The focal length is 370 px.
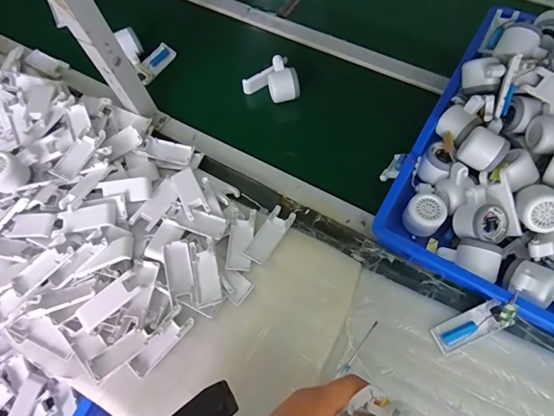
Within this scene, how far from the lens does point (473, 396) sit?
48.4cm

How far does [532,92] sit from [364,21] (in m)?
0.383

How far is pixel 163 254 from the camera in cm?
57.1

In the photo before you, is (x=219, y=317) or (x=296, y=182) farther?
(x=296, y=182)

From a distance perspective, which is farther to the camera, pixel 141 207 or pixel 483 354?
pixel 141 207

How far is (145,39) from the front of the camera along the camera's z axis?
80.5 centimetres

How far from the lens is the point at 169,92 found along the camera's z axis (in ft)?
2.586

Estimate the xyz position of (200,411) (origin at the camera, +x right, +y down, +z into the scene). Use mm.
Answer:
(-59, 158, 286)

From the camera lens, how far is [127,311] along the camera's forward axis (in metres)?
0.546

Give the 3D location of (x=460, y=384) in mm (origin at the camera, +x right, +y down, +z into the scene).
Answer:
(251, 241, 490)

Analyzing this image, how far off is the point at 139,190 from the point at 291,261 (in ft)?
0.897

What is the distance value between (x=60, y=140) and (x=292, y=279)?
1.532 ft

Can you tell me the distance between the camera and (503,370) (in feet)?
1.593

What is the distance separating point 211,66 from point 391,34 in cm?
38.8

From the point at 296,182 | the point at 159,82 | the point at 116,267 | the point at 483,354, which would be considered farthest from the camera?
the point at 159,82

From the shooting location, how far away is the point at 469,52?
0.660 m

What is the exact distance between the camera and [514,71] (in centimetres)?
54.6

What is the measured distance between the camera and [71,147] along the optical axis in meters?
0.637

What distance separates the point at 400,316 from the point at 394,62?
0.509m

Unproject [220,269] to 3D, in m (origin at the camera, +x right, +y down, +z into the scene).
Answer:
(-0.088, 0.095, 0.568)

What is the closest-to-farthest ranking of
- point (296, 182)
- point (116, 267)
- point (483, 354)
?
point (483, 354) → point (116, 267) → point (296, 182)

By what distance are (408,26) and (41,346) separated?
0.872m

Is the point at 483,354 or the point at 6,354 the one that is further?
the point at 6,354
